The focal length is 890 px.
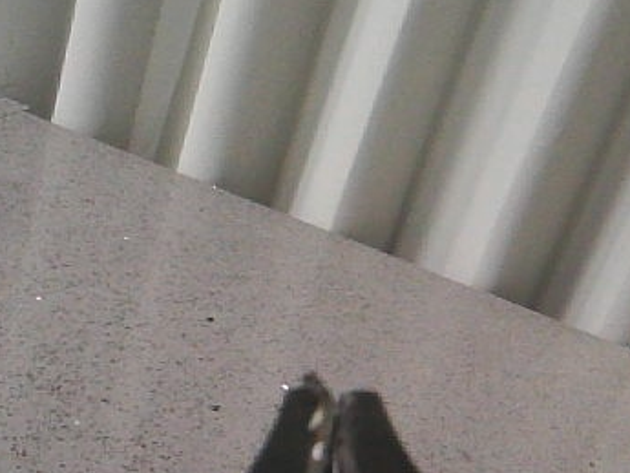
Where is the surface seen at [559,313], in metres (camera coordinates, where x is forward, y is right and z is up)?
(0.766, 0.210, -0.066)

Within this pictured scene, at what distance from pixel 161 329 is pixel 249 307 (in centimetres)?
7.5

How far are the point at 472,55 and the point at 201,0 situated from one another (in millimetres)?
235

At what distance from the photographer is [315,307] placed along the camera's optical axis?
0.631 m

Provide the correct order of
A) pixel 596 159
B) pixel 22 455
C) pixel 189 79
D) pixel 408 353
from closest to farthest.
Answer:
pixel 22 455, pixel 408 353, pixel 596 159, pixel 189 79

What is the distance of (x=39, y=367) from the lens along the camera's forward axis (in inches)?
18.86

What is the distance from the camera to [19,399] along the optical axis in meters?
0.452

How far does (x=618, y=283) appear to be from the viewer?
72.5cm

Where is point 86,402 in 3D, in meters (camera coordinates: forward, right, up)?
(0.465, -0.117, -0.085)

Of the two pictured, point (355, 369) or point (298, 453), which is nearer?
point (298, 453)

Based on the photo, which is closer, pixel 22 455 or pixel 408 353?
pixel 22 455

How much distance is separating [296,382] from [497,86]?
32.0 centimetres

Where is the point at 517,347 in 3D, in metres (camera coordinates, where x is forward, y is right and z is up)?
(0.671, 0.152, -0.084)

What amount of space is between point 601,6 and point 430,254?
0.829 ft

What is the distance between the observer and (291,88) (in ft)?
2.517

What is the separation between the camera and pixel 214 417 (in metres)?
0.485

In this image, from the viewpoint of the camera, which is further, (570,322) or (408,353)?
(570,322)

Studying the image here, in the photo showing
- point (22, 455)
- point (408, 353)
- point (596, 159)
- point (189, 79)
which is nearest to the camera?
point (22, 455)

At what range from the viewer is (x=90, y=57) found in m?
0.776

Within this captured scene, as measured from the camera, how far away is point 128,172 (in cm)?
74.9

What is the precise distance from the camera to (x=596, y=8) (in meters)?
0.654

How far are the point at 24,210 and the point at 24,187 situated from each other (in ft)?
0.128

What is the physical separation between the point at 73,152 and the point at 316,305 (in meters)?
0.264
